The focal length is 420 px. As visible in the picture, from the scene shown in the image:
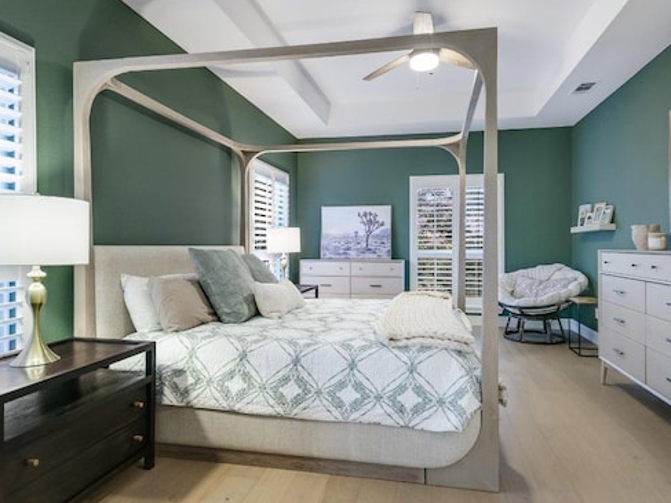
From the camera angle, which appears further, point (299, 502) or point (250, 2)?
point (250, 2)

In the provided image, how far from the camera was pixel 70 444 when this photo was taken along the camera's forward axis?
167 centimetres

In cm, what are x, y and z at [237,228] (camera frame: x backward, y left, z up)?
(-420, 96, 23)

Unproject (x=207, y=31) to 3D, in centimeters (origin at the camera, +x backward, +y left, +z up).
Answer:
(-302, 91, 158)

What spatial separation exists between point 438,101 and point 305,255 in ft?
9.16

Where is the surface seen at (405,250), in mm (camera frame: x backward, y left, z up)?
(-5867, -1006, 23)

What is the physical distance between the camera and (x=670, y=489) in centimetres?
186

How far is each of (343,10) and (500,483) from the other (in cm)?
319

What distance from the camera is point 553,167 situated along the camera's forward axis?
5.43 m

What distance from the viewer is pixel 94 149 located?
2.46 m

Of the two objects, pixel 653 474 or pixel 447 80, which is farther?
pixel 447 80

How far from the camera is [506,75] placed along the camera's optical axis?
14.2 ft

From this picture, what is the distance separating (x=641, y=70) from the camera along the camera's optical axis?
3.54 metres

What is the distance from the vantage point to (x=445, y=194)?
226 inches

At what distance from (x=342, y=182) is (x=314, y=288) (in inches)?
74.1

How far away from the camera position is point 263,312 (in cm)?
278

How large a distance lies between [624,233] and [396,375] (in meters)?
3.37

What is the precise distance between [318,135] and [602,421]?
474 centimetres

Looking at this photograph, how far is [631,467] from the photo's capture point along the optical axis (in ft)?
6.73

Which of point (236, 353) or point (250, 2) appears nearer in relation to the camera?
point (236, 353)

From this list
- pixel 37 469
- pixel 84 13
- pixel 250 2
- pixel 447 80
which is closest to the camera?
pixel 37 469

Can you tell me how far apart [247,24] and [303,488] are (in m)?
2.90

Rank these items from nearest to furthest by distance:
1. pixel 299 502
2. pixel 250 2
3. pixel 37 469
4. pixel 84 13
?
1. pixel 37 469
2. pixel 299 502
3. pixel 84 13
4. pixel 250 2
